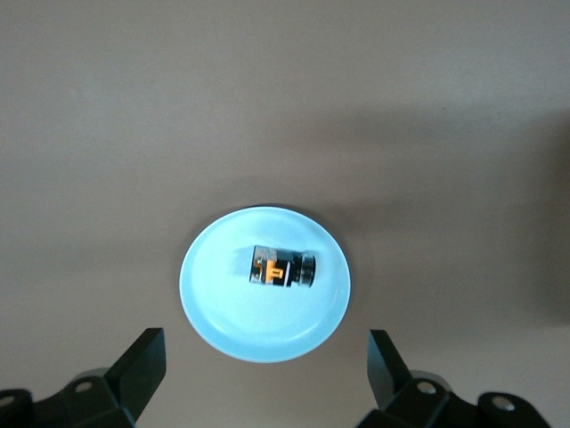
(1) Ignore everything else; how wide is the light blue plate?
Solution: 18.3 centimetres
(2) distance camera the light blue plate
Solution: 40.2 centimetres
